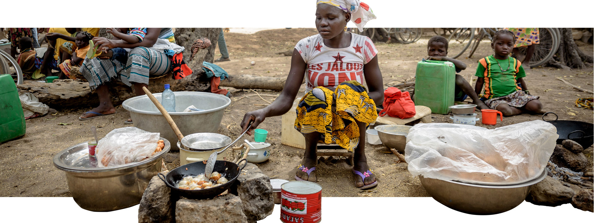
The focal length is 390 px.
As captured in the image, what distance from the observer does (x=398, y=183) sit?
2.88m

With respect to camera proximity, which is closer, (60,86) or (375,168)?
(375,168)

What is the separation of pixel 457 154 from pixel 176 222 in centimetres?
173

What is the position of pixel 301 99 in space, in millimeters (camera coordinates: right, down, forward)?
(32, -86, 2756)

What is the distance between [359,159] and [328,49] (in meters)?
0.85

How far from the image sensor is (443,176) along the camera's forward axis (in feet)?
7.64

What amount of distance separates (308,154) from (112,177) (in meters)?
1.35

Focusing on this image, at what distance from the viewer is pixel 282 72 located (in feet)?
25.9

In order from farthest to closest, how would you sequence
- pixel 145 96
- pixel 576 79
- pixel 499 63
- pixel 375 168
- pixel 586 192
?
pixel 576 79 > pixel 499 63 > pixel 145 96 > pixel 375 168 > pixel 586 192

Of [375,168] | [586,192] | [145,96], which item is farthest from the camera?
[145,96]

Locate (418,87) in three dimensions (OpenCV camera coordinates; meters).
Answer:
(1.55, -0.31, 4.98)

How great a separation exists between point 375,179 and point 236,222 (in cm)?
118

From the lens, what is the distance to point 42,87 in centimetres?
492

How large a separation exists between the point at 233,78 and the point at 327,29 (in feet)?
12.3

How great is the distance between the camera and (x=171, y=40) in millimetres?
4711

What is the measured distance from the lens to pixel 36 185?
2828mm

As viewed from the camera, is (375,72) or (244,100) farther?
(244,100)

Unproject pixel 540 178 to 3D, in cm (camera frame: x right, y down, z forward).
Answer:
(145, 40, 233)

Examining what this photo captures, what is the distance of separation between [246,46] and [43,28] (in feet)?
17.8

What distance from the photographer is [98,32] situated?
493cm

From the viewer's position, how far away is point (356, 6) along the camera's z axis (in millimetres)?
2727

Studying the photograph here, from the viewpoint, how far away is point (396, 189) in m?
2.79
